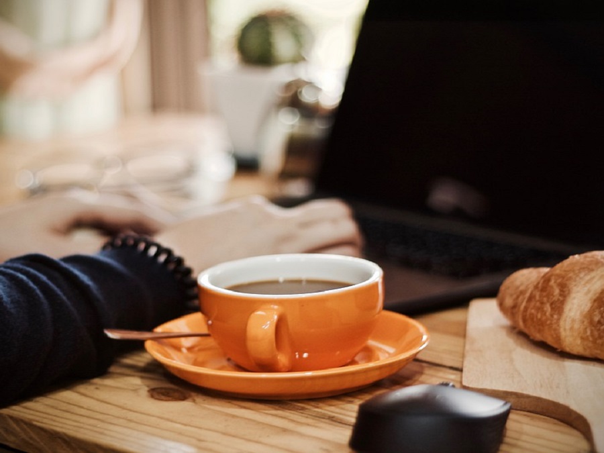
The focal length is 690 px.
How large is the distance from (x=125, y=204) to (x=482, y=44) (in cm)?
48

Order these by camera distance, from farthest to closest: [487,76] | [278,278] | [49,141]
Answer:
[49,141]
[487,76]
[278,278]

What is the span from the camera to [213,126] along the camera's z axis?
2.12 meters

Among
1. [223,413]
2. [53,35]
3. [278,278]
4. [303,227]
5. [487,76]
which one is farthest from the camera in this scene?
[53,35]

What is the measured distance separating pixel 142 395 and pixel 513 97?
59 centimetres

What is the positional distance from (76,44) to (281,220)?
2193mm

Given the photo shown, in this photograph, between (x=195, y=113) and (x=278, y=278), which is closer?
(x=278, y=278)

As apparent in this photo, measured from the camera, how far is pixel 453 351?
0.50 meters

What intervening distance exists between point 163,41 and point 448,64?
239 cm

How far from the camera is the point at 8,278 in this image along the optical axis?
467 millimetres

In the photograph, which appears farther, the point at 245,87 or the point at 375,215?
the point at 245,87

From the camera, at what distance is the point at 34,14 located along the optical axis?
257 centimetres

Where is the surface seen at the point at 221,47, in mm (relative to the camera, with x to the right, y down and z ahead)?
(-349, -770, 2981)

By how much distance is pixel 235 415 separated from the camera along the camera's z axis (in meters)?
0.41

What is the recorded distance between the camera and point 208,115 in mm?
2920

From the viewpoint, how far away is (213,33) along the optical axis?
297 cm

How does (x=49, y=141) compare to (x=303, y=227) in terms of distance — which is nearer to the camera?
(x=303, y=227)

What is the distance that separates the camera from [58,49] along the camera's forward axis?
2.48 m

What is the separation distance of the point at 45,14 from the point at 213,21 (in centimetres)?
69

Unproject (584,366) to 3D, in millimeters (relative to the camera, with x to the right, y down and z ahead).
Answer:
(180, 90, 443)

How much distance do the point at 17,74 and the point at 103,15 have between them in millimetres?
570

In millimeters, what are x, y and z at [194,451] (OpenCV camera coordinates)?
(-56, 119, 364)

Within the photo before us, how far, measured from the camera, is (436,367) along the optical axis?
0.48 meters
